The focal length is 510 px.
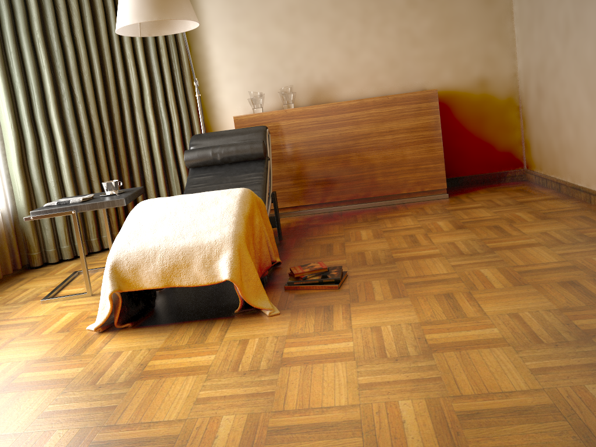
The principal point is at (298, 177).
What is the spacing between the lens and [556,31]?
12.0 feet

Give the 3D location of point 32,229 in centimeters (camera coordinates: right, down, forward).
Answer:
(-189, 37, 366)

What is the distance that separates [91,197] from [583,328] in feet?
8.34

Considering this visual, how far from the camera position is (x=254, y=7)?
4.56 metres

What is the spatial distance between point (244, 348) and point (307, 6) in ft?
11.0

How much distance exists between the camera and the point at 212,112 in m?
4.70

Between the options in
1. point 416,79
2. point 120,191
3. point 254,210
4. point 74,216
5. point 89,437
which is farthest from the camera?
point 416,79

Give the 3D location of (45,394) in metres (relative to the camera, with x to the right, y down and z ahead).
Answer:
(-0.89, 0.77, 1.81)

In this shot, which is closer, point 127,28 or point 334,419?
point 334,419

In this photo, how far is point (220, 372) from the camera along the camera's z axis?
1804 mm

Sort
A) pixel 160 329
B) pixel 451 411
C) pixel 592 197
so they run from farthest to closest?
1. pixel 592 197
2. pixel 160 329
3. pixel 451 411

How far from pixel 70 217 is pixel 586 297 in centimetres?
334

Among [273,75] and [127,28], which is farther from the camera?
[273,75]

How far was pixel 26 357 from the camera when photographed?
84.8 inches

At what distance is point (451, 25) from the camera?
14.6ft

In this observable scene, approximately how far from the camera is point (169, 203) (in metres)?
2.59

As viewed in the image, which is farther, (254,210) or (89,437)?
(254,210)

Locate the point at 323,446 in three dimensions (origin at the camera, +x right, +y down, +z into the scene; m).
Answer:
(0.07, 0.70, 1.33)

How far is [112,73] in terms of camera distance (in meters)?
4.04

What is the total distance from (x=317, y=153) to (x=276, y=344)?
2.45 metres

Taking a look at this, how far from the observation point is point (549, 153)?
404 cm

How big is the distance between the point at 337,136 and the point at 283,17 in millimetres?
1214

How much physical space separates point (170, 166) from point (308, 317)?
2551 millimetres
